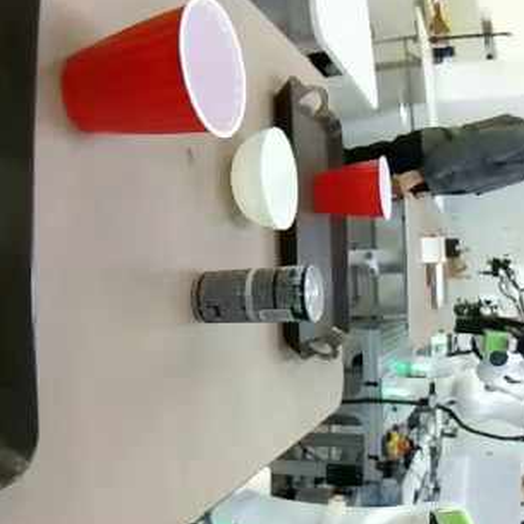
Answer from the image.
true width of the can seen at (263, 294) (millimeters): 48
